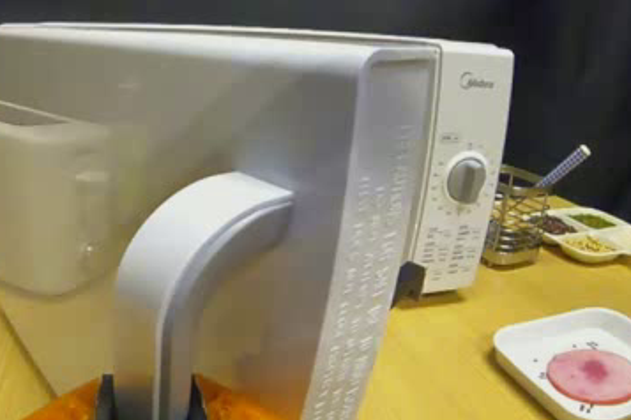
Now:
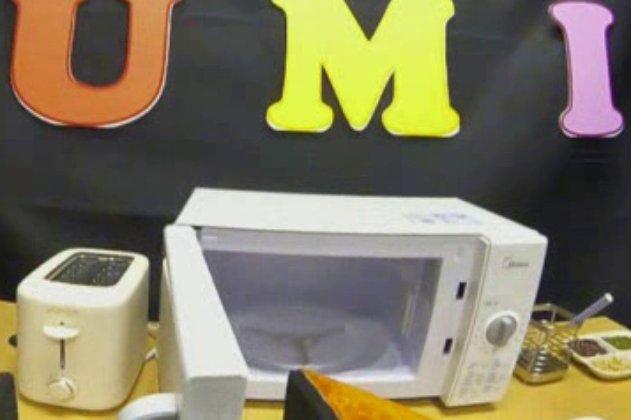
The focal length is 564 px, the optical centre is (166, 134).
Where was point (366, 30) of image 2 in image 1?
out of view
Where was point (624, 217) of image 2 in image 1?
[564, 80]
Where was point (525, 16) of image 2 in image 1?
out of view
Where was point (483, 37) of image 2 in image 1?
out of view
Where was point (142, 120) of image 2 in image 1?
out of view
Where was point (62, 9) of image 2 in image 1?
out of view
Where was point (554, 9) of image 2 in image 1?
out of view
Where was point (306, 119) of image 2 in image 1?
out of view
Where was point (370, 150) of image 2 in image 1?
out of view
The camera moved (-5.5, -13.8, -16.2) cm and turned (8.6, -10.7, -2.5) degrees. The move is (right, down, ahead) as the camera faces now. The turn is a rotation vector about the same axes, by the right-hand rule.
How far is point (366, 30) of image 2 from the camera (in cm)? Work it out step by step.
In image 1: out of view, so can't triangulate
Estimated depth ≈ 96.9 cm
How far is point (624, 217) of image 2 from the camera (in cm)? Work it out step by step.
In image 1: (564, 80)
Lens distortion: too large to triangulate
Estimated depth ≈ 86.0 cm
